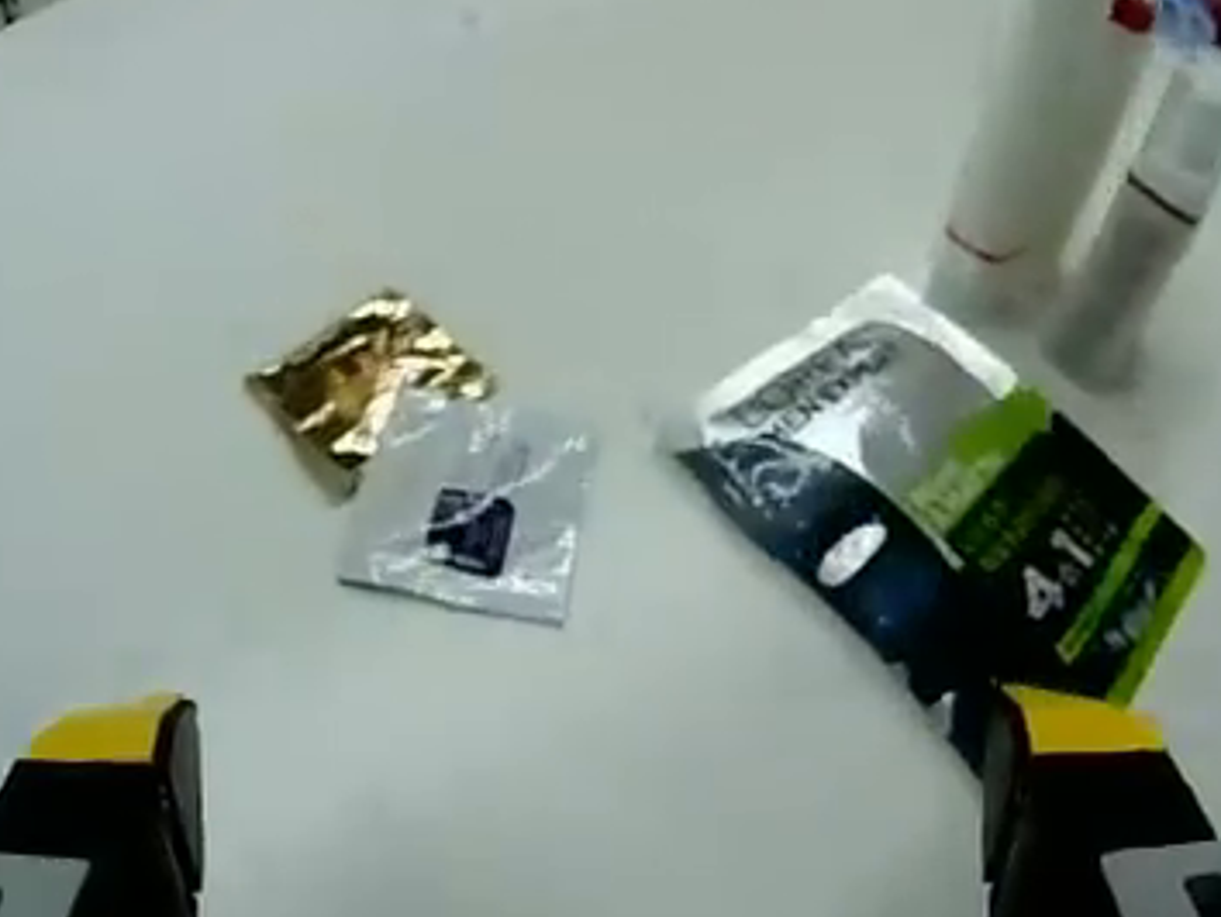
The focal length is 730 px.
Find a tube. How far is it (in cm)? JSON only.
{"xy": [1046, 63], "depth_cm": 15.9}
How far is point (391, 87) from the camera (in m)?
0.359
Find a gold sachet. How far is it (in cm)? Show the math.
Position in the image: (367, 380)
Edges: (291, 435), (446, 332)
Apparent size = sqrt((446 - 291)**2 + (435 - 332)**2) = 186 px
Physical size ~ 6.1 cm
Distance = focal length * physical size / apparent size = 730 * 6.1 / 186 = 23.9 cm
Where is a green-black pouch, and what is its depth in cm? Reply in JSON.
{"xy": [939, 522], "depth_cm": 18.6}
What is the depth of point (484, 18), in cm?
41.7
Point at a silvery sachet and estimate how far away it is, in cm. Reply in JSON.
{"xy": [474, 522], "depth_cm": 19.5}
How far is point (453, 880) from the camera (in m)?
0.136
